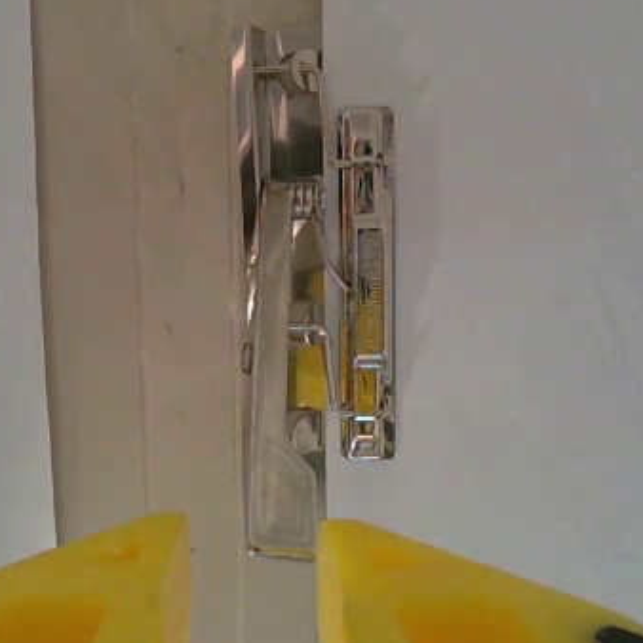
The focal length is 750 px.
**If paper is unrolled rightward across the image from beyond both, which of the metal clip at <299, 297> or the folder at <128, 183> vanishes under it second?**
the metal clip

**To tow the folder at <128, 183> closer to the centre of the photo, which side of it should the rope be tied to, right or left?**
right

